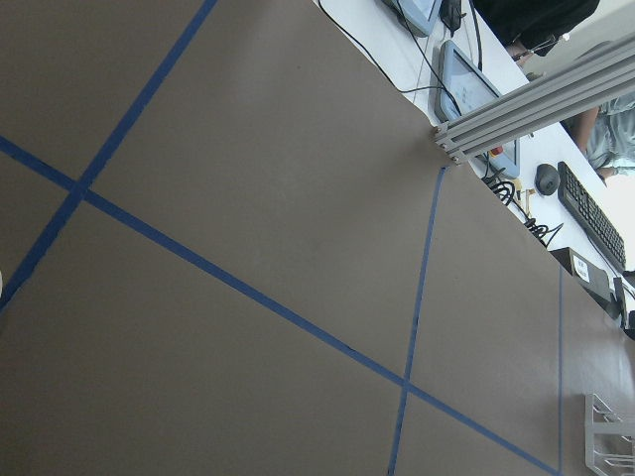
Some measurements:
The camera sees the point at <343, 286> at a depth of 51.5 centimeters.
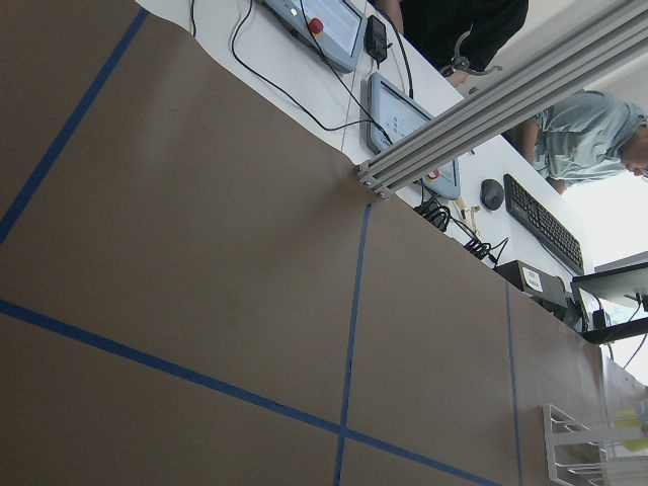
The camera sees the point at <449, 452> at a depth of 66.6 centimeters.
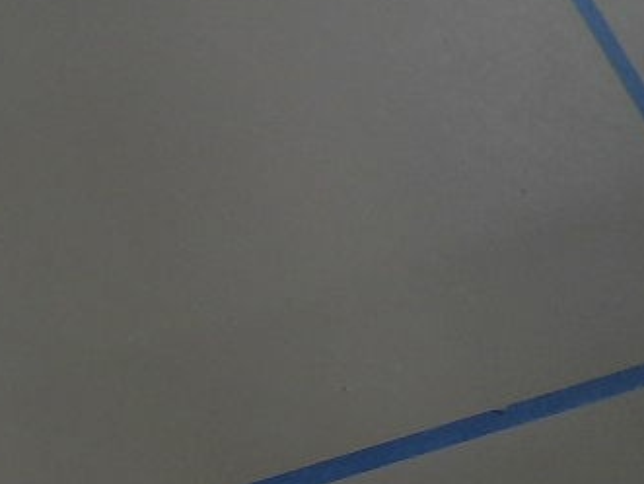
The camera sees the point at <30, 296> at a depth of 42.0 centimeters.
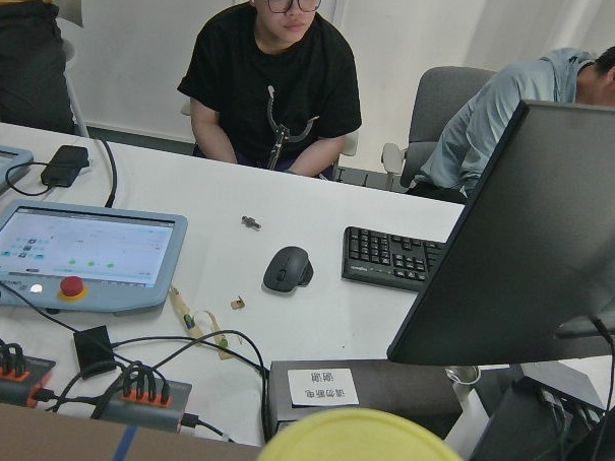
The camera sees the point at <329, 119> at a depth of 139.7 centimeters.
